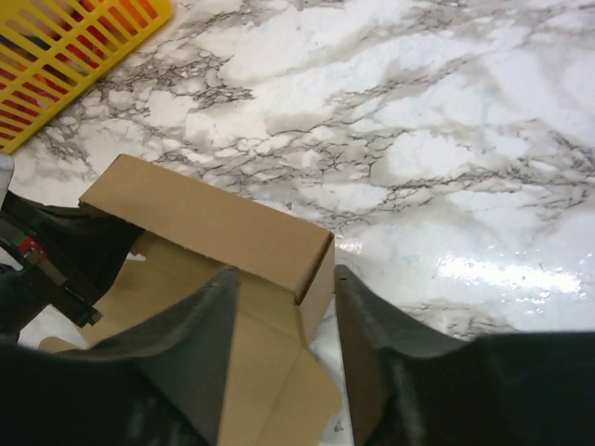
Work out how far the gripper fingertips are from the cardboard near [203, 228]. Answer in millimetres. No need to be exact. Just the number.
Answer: 102
